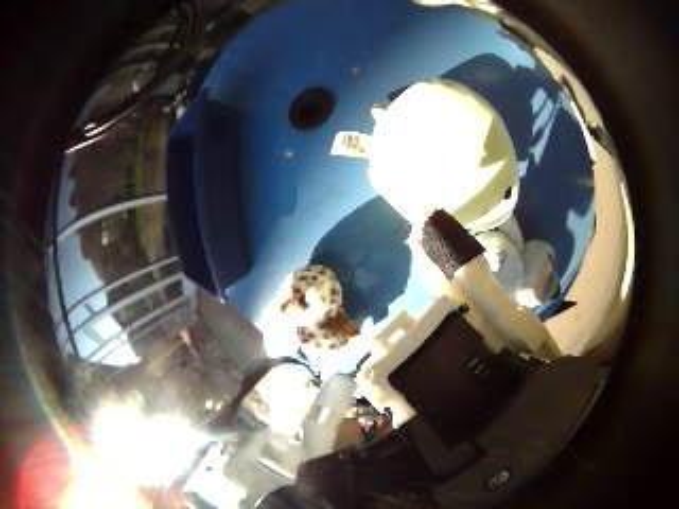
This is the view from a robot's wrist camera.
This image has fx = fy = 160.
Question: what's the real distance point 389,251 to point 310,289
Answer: approximately 11.3 centimeters

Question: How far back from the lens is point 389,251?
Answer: approximately 21.0 centimeters

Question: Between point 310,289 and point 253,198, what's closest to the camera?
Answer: point 310,289

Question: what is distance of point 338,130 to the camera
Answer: approximately 18.2 centimeters

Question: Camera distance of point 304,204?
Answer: approximately 23.5 centimeters

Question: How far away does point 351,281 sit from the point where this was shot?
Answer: approximately 24.6 centimeters

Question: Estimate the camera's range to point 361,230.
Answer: approximately 21.5 centimeters

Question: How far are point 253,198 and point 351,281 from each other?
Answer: approximately 22.9 centimeters

